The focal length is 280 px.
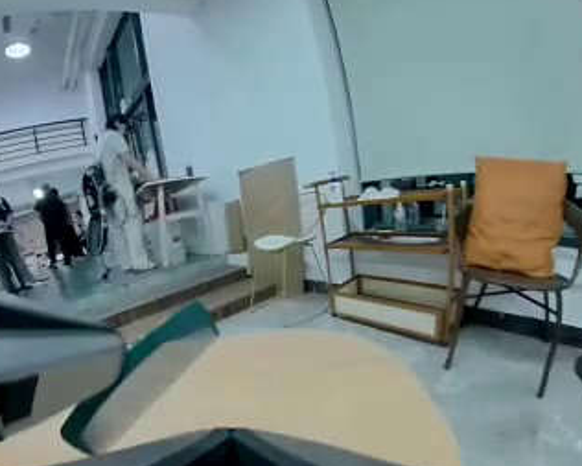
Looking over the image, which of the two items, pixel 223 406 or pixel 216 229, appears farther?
pixel 216 229

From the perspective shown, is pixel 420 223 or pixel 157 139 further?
pixel 157 139

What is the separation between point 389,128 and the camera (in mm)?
1715

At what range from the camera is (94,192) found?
2.236 metres

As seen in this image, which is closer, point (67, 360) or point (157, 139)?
point (67, 360)

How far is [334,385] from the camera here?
382 mm

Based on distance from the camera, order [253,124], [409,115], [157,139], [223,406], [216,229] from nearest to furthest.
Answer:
[223,406] → [409,115] → [253,124] → [216,229] → [157,139]

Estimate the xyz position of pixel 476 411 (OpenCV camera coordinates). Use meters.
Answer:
(0.662, 0.559, 0.771)

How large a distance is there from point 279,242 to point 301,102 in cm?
94.6

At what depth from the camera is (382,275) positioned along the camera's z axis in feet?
5.614

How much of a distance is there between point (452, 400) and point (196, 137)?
2.929 metres

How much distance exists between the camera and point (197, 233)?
2688 millimetres

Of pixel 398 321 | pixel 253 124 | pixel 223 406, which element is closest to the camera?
pixel 223 406

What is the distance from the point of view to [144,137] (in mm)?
4257

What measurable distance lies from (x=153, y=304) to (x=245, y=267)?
0.881 m

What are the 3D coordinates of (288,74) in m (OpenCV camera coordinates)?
(0.012, -1.091, 1.880)

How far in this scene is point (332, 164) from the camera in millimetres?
1802

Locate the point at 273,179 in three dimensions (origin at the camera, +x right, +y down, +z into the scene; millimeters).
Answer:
(-125, -406, 2143)

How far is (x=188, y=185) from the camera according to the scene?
2548 mm

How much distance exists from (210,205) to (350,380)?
2.477 metres

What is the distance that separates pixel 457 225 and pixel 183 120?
279.2 cm

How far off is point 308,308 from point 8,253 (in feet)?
10.525

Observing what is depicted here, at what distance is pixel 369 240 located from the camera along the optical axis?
1576 millimetres
